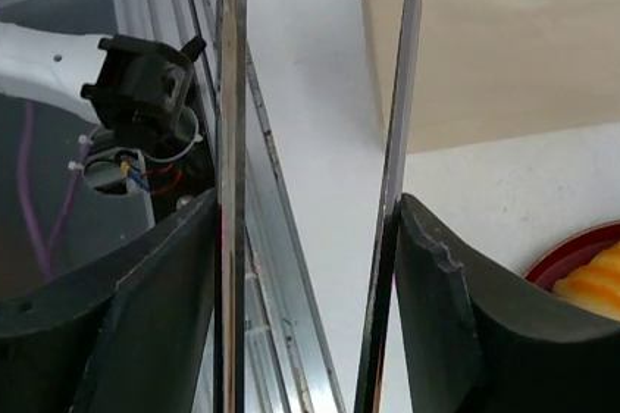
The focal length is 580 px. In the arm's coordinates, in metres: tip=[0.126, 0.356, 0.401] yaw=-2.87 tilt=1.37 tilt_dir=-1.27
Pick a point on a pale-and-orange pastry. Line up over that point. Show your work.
Pale-and-orange pastry: at (611, 285)
Going straight down, the gripper lands at: (387, 366)
Offset right in the image ≈ 0.179 m
Offset up in the image ≈ 0.051 m
Image right, in the arm's axes = (cos(yaw), sin(yaw)) = (cos(-2.87), sin(-2.87)) = (-0.963, -0.268)
Image up, in the arm's axes = (-sin(yaw), cos(yaw)) = (0.268, -0.963)
Move = offset right * image right + offset up * image up = 0.179 * (-0.963, -0.268) + 0.051 * (0.268, -0.963) = (-0.159, -0.097) m
Goal = tip + move = (0.126, 0.356) + (-0.159, -0.097) = (-0.033, 0.259) m
Distance to move = sqrt((-0.159)^2 + (-0.097)^2) = 0.186 m
Lined up before moving (within 0.02 m)? 0.186 >= 0.02, so no
